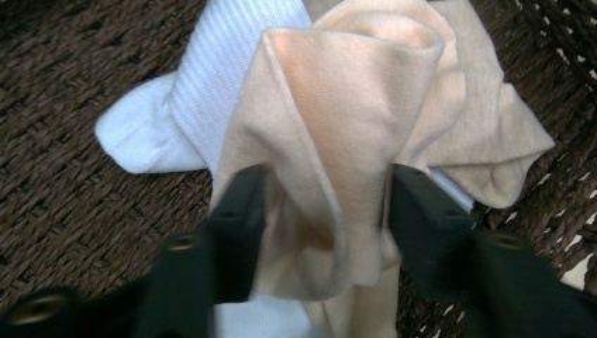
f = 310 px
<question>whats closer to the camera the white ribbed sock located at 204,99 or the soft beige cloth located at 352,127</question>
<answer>the soft beige cloth</answer>
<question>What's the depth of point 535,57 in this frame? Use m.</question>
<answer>0.189 metres</answer>
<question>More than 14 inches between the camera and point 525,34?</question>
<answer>no</answer>
